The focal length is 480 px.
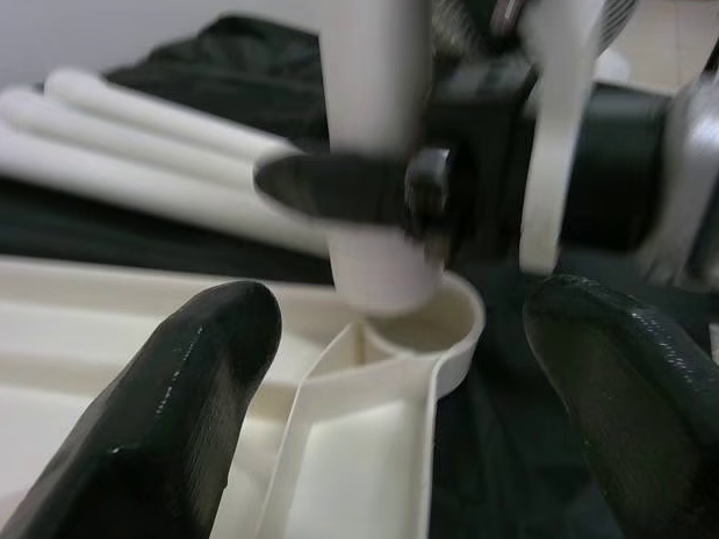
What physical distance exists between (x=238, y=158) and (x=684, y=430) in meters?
0.323

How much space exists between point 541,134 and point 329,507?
141mm

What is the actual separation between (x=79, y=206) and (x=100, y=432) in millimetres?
323

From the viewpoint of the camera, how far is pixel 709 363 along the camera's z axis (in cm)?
6.3

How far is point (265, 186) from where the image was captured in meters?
0.177

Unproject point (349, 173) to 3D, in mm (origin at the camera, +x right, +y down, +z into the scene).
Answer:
(-3, -32, 158)

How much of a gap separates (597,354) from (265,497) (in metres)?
0.133

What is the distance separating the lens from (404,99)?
156 mm

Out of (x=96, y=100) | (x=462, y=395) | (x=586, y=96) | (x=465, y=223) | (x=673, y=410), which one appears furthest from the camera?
(x=96, y=100)

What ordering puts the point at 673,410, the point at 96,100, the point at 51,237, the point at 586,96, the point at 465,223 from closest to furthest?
the point at 673,410, the point at 586,96, the point at 465,223, the point at 51,237, the point at 96,100

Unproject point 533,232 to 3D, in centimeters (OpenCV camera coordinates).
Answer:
(5.2, -1.1, 13.8)

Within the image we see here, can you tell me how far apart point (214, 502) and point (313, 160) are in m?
0.118

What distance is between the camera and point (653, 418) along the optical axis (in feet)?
0.207

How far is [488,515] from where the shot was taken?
17.5 cm

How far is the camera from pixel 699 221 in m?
0.125

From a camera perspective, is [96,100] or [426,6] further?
[96,100]

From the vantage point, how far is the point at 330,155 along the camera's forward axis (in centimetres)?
16.3

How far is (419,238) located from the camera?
6.31 inches

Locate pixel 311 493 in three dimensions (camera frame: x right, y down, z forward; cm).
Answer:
(-1.7, 8.2, 17.2)

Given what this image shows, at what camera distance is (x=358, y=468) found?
0.580 ft

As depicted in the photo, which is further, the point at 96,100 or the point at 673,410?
the point at 96,100

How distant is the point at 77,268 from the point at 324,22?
18.6 centimetres

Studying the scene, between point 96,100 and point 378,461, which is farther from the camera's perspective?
point 96,100
